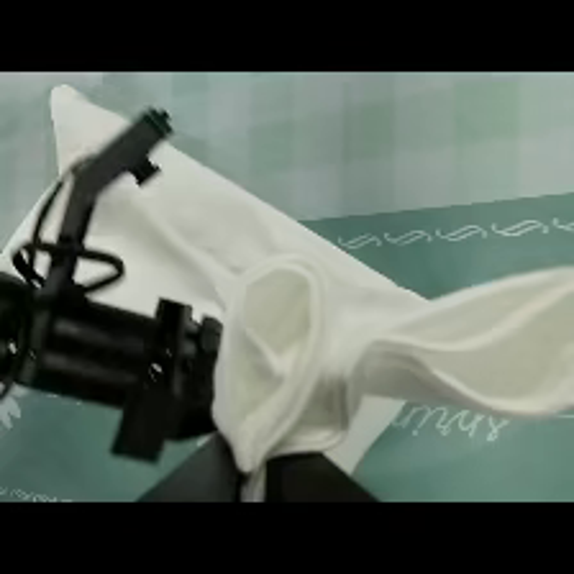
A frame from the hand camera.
[request] Which sits closer to the camera, point column 331, row 231 or point column 531, row 221, in this frame?
[reply] Point column 531, row 221
[request] Which sits closer to the camera, point column 459, row 88 or point column 275, row 90, in this frame?
[reply] Point column 459, row 88
[request] Along the viewing direction, how far away is point column 352, row 234 (cm)?
[reply] About 42.5 cm
[request] From the camera, how far is point column 375, row 106 (cm)?
[reply] About 41.9 cm
[request] What's the distance to point column 493, row 436 from the camera position (cm)?
[reply] About 37.3 cm
[request] Estimate the true distance between point column 352, row 234 and point column 375, row 106. (Unit: cm)
[reply] About 9.2 cm
